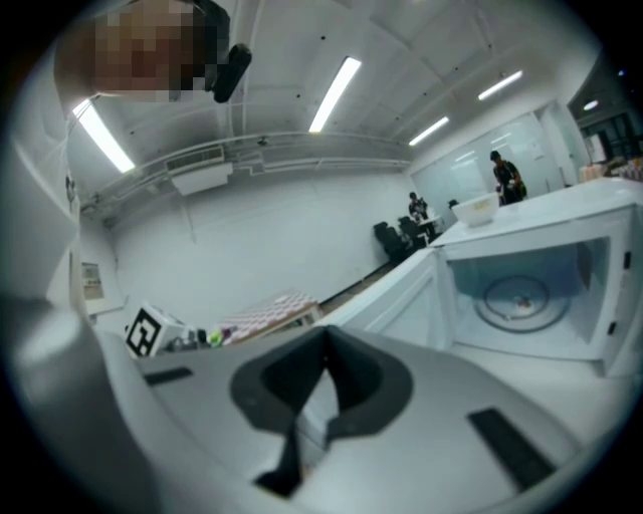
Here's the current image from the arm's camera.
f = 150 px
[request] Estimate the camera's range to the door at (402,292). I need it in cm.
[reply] Roughly 21 cm.
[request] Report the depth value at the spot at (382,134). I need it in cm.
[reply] Roughly 389 cm.
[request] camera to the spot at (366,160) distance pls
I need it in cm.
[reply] Roughly 338 cm.
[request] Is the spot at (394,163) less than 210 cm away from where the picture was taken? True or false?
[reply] False.
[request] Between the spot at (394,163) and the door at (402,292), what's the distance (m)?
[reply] Roughly 5.15 m.
